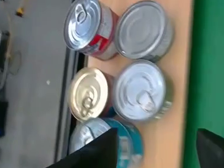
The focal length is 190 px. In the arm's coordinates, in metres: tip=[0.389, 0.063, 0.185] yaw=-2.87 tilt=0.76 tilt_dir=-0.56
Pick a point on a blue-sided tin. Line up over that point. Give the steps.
Blue-sided tin: pixel (127, 143)
Where the gripper would land: (219, 141)
Gap right in the image ≈ -0.098 m
Gap up in the image ≈ -0.003 m
Image right, in the arm's axes = (cos(yaw), sin(yaw)) = (cos(-2.87), sin(-2.87)) = (-0.963, -0.268)
Image up, in the arm's axes = (-sin(yaw), cos(yaw)) = (0.268, -0.963)
Move = gap right × image right + gap up × image up = -0.098 × (-0.963, -0.268) + (-0.003) × (0.268, -0.963) = (0.094, 0.029) m
Target = tip + move = (0.389, 0.063) + (0.094, 0.029) = (0.483, 0.092) m
Distance to move = √(0.094² + 0.029²) = 0.098 m
Lined up to begin with (within 0.02 m)? 0.098 ≥ 0.02, so no
